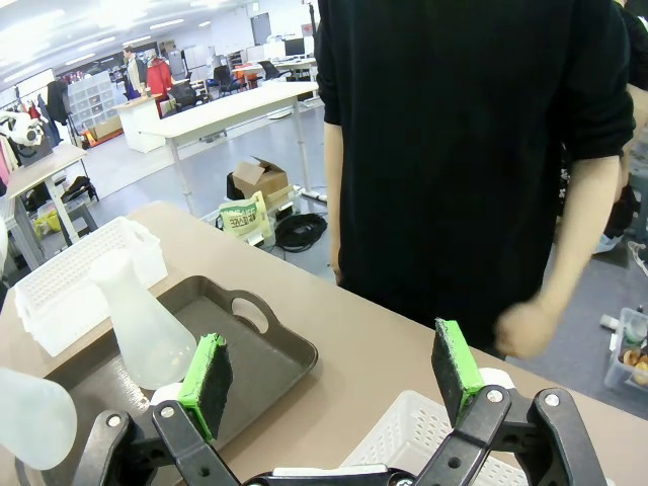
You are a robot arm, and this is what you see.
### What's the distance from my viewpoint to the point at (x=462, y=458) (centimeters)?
7.4 cm

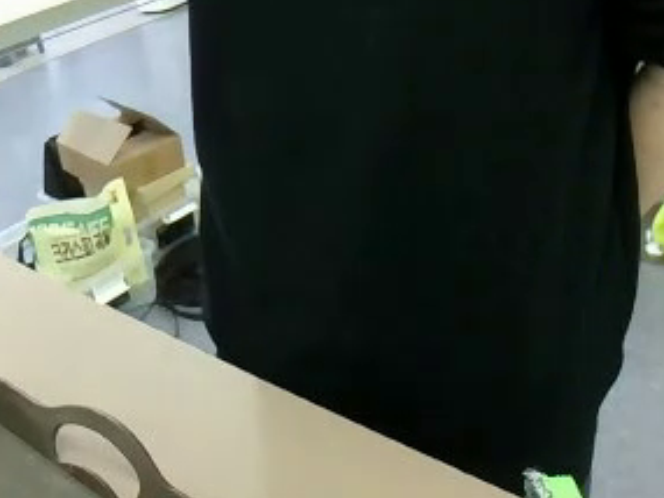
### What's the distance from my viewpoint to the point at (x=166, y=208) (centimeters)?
233.5 cm

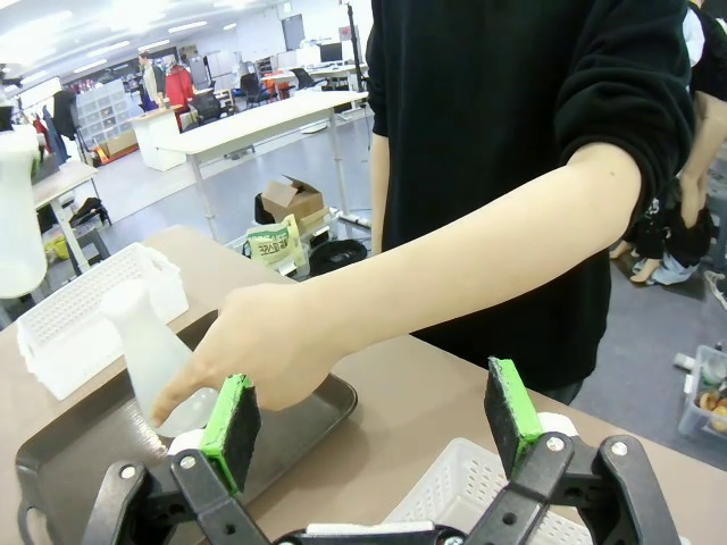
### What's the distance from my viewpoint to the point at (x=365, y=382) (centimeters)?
46.1 cm

